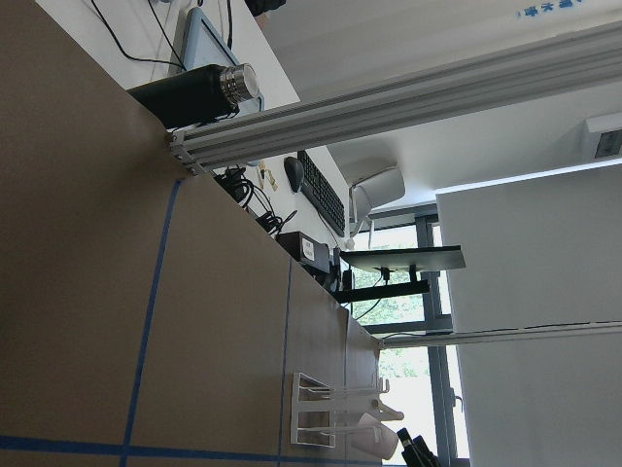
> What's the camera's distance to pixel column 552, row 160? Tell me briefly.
Relative to the camera, pixel column 552, row 160 sits at a depth of 8.9 ft.
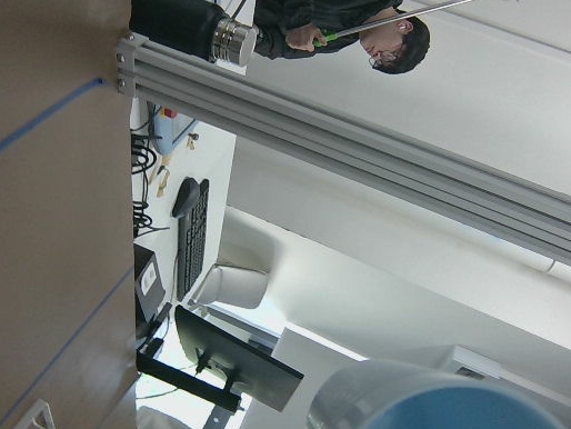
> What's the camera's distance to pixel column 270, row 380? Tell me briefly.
Relative to the camera, pixel column 270, row 380 sits at a depth of 3.9 ft.
